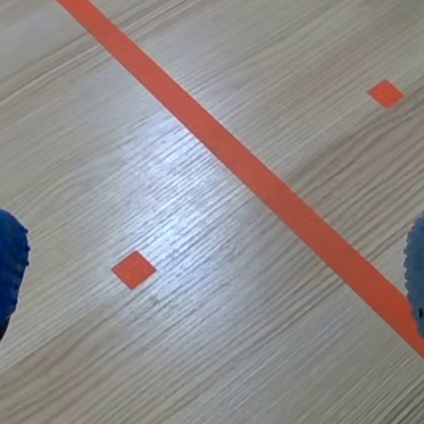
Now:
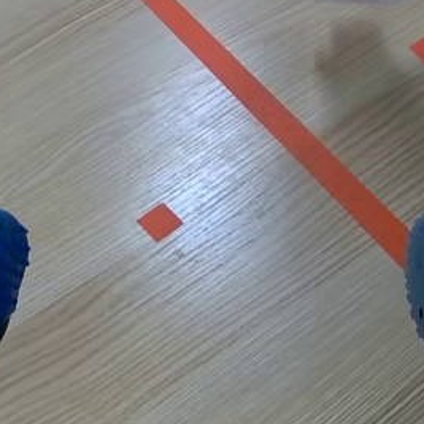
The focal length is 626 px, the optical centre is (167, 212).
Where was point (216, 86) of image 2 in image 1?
[184, 134]
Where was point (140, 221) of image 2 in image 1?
[114, 269]
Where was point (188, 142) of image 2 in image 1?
[158, 189]
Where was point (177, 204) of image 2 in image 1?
[150, 251]
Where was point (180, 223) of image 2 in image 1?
[153, 270]
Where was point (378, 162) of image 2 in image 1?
[343, 204]
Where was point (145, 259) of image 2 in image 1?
[120, 307]
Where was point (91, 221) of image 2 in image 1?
[66, 271]
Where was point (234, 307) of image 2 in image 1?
[209, 351]
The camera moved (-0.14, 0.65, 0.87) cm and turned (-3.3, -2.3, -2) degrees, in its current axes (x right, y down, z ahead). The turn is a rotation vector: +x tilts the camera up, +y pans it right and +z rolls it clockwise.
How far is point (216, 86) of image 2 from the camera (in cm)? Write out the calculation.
In image 1: (184, 134)
Lens distortion: small
With the camera's turn undone = (184, 134) rotated by (3.3, 2.3, 2) degrees = (213, 98)
Parallax in y = 98 - 86 = 12 px
Pixels from centre = 98 - 212 = -114 px
Depth = (focal length · move down - pixels from centre · move ahead) / parallax = (626 · 0.65 - (-114) · 0.87) / 12 = (406.9 - (-99.18)) / 12 = 506.08 / 12 = 42.2 cm
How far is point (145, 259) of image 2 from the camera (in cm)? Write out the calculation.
In image 1: (120, 307)
Lens distortion: small
With the camera's turn undone = (120, 307) rotated by (3.3, 2.3, 2) degrees = (143, 269)
Parallax in y = 269 - 259 = 10 px
Pixels from centre = 269 - 212 = 57 px
Depth = (focal length · move down - pixels from centre · move ahead) / parallax = (626 · 0.65 - 57 · 0.87) / 10 = (406.9 - 49.59) / 10 = 357.31 / 10 = 35.7 cm
